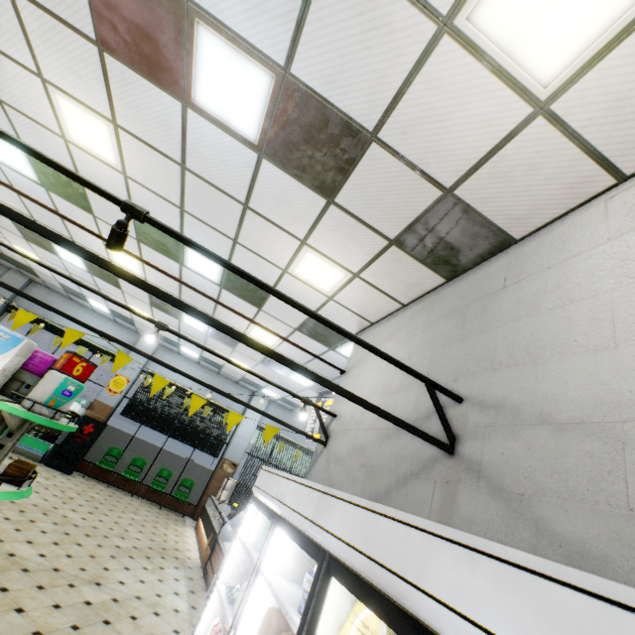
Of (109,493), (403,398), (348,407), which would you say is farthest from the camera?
(109,493)

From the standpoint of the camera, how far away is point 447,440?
265 centimetres

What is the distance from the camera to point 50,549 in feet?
16.8

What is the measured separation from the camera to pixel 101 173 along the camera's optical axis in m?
4.79

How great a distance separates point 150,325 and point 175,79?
9.58m

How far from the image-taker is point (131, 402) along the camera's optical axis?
1193 cm

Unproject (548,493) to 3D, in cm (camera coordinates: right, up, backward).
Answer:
(130, -99, -179)

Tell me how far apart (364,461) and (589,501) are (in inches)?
88.7

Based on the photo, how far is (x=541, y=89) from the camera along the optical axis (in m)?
2.15

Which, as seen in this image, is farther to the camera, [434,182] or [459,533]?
[434,182]

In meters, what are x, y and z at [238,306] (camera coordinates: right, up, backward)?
(-1.73, 0.25, -6.95)

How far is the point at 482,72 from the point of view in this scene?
219cm

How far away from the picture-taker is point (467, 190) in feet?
9.55

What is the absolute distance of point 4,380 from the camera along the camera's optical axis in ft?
8.91

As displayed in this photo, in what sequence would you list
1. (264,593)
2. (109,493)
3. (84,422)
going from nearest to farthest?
(264,593) → (109,493) → (84,422)

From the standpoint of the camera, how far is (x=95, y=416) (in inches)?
444

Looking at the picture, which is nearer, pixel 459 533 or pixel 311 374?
pixel 459 533

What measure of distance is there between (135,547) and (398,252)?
7962 millimetres

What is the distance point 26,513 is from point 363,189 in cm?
826

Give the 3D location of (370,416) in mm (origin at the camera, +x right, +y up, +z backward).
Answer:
(665, -1236, -3977)

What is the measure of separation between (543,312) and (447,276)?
4.97ft

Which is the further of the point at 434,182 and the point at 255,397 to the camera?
the point at 255,397

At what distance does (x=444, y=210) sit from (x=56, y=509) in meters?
9.35
